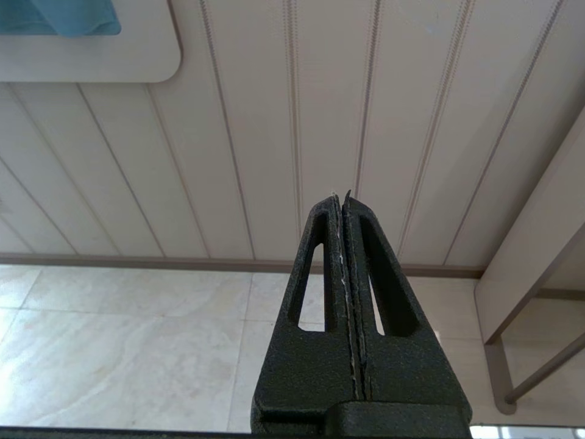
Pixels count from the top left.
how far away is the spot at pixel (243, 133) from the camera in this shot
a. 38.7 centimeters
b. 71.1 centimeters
b.
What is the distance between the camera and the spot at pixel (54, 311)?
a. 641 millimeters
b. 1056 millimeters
b.
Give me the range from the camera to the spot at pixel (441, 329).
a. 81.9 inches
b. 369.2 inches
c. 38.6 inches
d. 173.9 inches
c.
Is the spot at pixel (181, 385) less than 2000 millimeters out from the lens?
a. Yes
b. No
a.
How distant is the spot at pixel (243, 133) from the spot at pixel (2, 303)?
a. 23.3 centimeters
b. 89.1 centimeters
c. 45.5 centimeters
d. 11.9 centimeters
b.
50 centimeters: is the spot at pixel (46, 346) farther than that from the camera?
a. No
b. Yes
b.
